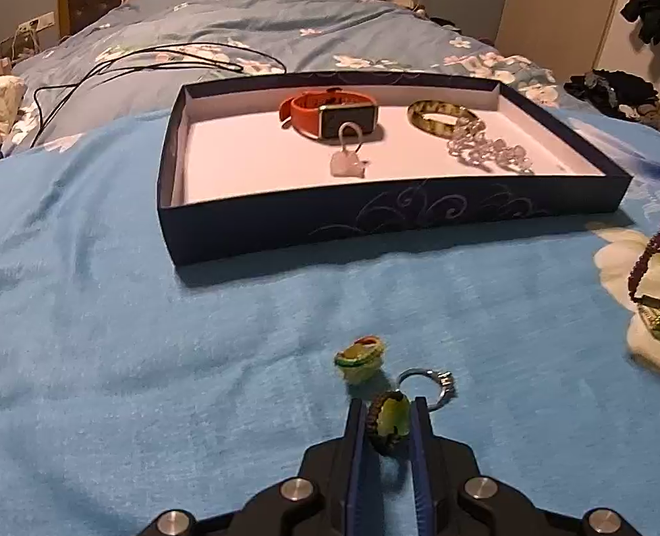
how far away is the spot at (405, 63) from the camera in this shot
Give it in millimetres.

The camera is 879 millimetres from the spot at (405, 63).

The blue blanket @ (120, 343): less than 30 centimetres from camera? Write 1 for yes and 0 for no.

1

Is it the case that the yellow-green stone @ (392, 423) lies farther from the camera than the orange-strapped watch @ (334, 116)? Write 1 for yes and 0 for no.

0

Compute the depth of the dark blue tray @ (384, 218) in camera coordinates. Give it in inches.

Estimated at 7.8 inches.

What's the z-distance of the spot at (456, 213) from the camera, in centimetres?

It's about 20.8 centimetres away.

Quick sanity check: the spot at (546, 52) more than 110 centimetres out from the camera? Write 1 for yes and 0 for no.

1

